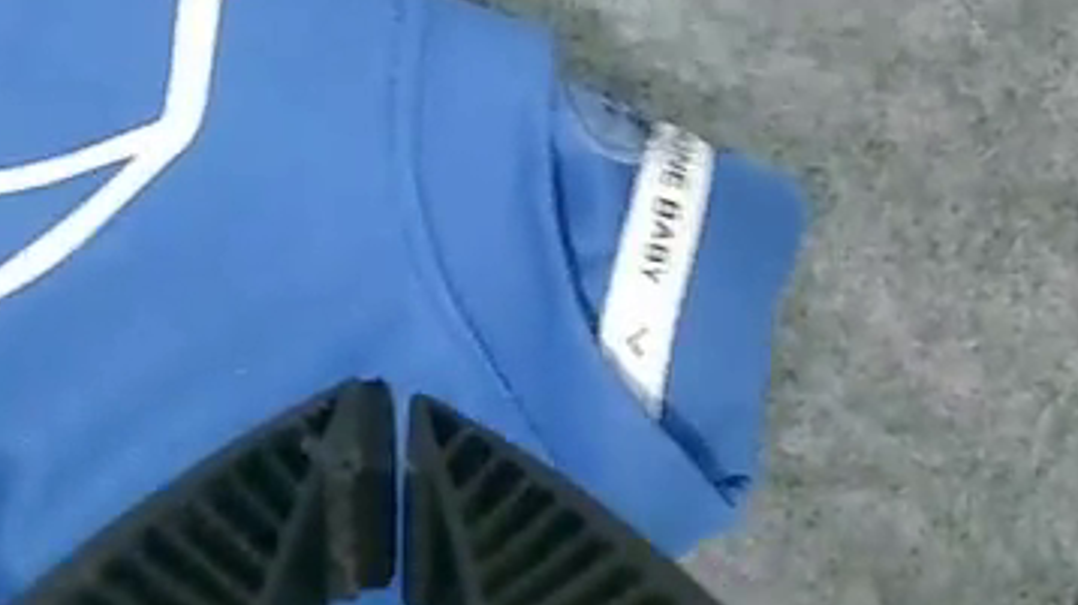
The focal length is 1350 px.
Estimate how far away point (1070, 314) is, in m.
0.239
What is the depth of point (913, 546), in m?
0.243
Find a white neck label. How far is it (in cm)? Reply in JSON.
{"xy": [660, 233], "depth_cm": 20.8}
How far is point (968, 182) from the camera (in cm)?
23.3
